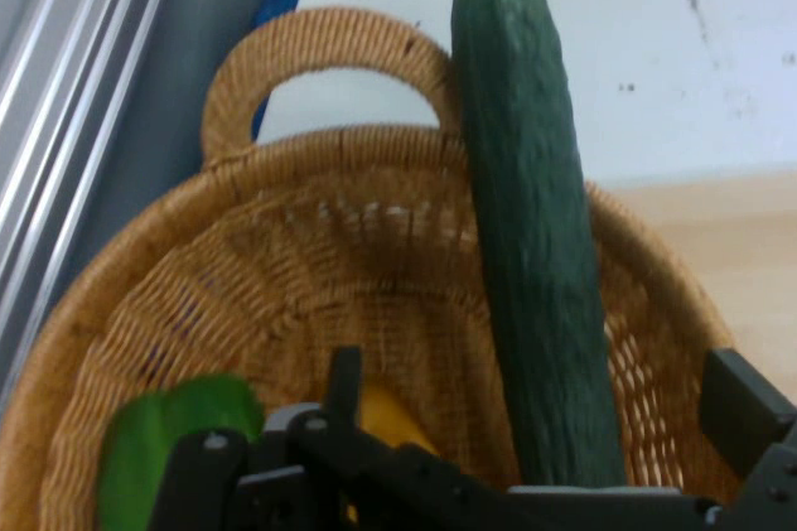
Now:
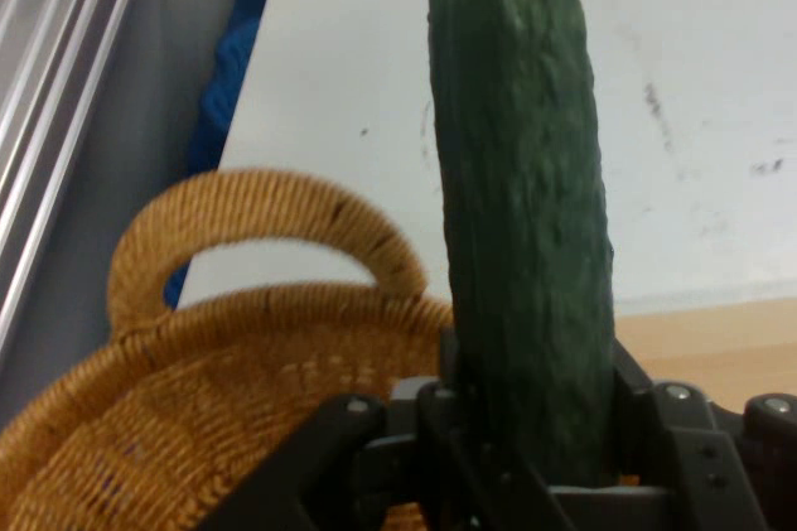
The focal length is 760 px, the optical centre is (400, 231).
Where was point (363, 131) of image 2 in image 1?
[417, 23]
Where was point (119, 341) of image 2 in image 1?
[211, 168]
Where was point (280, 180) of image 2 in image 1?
[360, 16]
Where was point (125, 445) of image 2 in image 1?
[207, 278]
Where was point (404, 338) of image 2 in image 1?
[460, 181]
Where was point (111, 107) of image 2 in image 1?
[167, 24]
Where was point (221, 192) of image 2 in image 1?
[308, 24]
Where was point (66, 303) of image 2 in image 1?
[126, 202]
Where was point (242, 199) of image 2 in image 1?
[327, 31]
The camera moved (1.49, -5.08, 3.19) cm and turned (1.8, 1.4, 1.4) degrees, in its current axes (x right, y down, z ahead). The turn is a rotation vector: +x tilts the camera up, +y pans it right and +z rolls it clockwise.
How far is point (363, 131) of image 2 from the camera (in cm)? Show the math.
Match in image 1: (417, 23)
Lens distortion: small
Corrected for the turn = (417, 23) rotated by (-1.8, -1.4, -1.4) degrees = (394, 48)
Parallax in y = 48 − 131 = -83 px
Pixels from centre = 48 − 231 = -183 px
Depth = (focal length × move down − pixels from centre × move ahead) / parallax = (760 × (-5.08) − (-183) × 3.19) / (-83) = (-3860.8 − (-583.77)) / (-83) = -3277.03 / (-83) = 39.5 cm
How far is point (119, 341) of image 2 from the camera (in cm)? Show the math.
Match in image 1: (211, 168)
Lens distortion: small
Corrected for the turn = (211, 168) rotated by (-1.8, -1.4, -1.4) degrees = (190, 197)
Parallax in y = 197 − 341 = -144 px
Pixels from centre = 197 − 231 = -34 px
Depth = (focal length × move down − pixels from centre × move ahead) / parallax = (760 × (-5.08) − (-34) × 3.19) / (-144) = (-3860.8 − (-108.46)) / (-144) = -3752.34 / (-144) = 26.1 cm
